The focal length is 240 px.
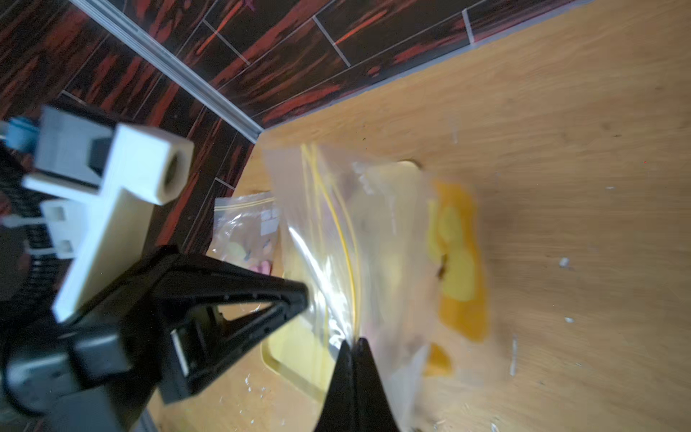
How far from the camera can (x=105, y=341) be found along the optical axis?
92 mm

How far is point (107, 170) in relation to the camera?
0.11 meters

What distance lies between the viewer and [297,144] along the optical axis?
59.1 centimetres

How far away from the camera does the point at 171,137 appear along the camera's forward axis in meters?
0.12

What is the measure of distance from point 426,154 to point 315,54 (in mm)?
332

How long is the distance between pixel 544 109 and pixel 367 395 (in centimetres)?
33.6

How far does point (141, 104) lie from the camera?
0.61 meters

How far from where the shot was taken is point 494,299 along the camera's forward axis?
0.23 m

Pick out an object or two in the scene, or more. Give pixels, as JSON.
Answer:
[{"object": "bag", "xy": [373, 243]}]

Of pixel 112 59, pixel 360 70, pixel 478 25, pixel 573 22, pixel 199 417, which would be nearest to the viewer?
pixel 573 22

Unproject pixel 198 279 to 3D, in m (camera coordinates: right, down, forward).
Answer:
(-0.086, 0.035, 0.138)

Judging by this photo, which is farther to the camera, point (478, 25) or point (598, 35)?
point (478, 25)

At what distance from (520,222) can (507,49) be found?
0.809 ft

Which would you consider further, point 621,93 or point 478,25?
point 478,25

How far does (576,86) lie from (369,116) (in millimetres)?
294

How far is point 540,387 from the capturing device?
18.7 cm

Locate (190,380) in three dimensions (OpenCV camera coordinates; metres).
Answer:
(-0.086, 0.084, 0.131)

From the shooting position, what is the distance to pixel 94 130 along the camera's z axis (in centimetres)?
10.5
